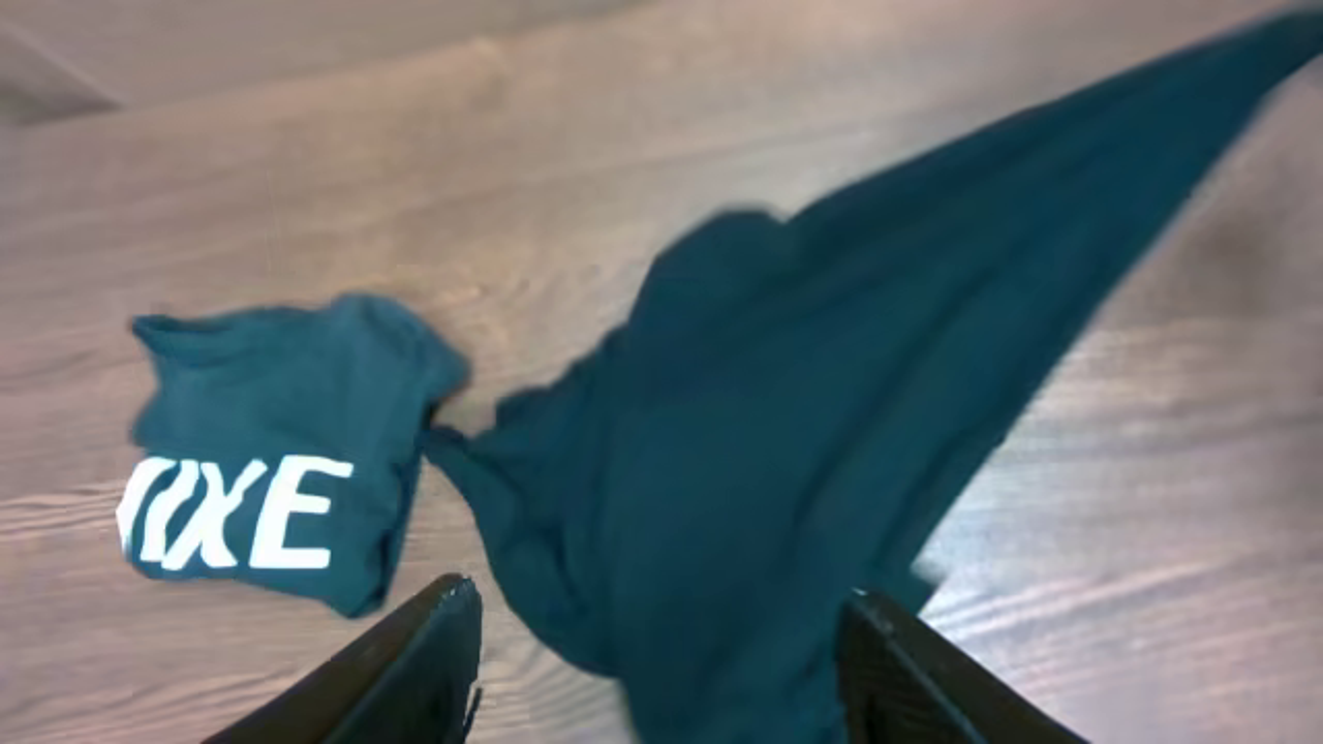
Edge to edge, the fabric @ column 282, row 420 spans 22.8 cm.
